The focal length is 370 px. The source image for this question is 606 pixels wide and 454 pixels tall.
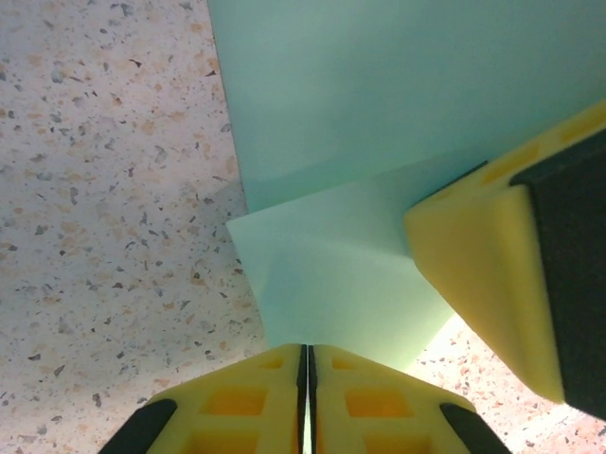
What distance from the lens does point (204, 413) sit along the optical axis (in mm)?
60

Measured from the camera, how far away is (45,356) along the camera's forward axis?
10.8cm

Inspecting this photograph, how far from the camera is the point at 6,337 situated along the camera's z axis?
0.105 m

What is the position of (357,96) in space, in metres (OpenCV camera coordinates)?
(0.018, -0.043, 0.121)

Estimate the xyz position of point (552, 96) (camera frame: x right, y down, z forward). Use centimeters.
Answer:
(9.2, -4.8, 13.4)

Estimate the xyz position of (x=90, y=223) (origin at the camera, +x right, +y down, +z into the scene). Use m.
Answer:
(-0.063, -0.001, 0.108)

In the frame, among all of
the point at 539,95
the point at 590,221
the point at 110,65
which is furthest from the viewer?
the point at 539,95

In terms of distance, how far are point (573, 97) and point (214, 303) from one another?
0.148 metres

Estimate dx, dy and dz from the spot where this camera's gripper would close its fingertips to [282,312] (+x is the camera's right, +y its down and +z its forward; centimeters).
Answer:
(-0.8, -0.6, 2.7)

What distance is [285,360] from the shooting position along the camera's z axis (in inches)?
3.09

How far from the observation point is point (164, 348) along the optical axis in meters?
0.114

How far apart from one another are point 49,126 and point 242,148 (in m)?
0.055

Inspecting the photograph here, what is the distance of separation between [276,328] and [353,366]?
48 mm

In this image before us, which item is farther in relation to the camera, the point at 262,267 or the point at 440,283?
the point at 262,267

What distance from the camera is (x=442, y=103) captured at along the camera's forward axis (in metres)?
0.127

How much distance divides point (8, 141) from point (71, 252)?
35 millimetres

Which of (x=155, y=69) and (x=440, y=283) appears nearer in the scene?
(x=440, y=283)

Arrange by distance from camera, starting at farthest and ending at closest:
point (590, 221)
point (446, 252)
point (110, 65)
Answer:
point (110, 65) → point (446, 252) → point (590, 221)

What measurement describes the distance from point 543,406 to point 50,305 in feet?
0.581

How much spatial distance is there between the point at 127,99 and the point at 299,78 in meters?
0.052

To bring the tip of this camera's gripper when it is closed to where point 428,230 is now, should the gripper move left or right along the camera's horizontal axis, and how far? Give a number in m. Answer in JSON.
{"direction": "right", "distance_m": 0.026}

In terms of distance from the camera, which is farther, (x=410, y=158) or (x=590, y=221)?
(x=410, y=158)

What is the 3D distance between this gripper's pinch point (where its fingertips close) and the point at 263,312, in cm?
3.0

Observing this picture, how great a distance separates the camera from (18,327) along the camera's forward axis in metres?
0.106

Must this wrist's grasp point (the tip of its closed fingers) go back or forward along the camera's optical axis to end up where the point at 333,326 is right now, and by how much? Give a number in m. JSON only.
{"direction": "forward", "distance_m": 0.031}

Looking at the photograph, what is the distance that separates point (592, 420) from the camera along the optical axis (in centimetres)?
14.6

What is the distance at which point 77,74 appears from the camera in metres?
0.105
